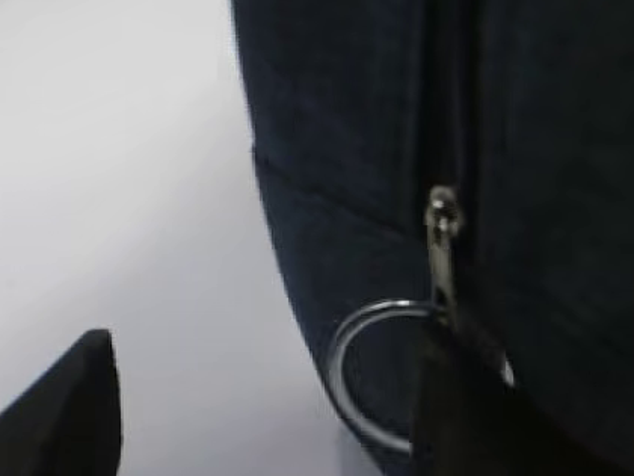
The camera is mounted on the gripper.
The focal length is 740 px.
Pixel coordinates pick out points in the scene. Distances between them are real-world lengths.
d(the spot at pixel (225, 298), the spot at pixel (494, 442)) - 0.163m.
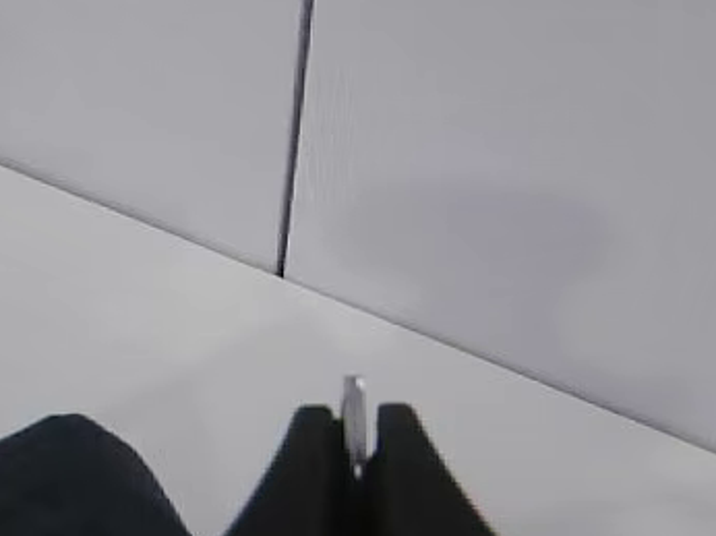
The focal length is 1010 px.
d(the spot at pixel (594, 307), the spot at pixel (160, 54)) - 0.188m.
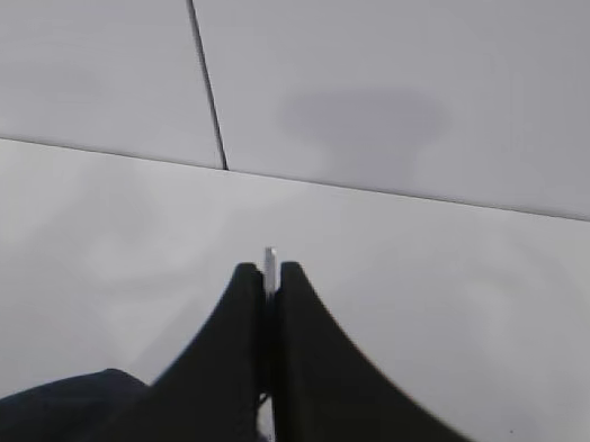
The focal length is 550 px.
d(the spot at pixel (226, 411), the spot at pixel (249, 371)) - 0.011m.
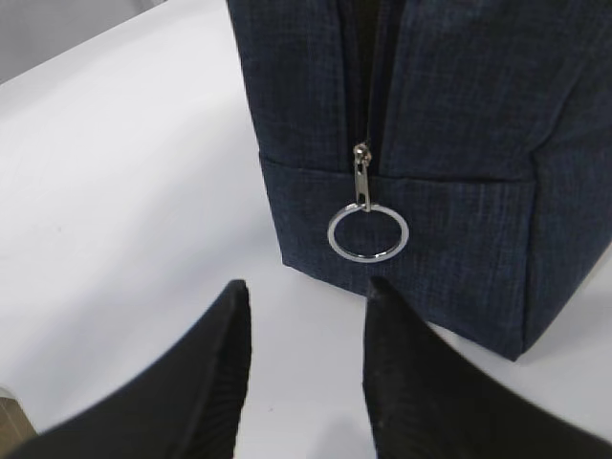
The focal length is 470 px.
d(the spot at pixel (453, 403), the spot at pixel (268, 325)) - 0.178m.
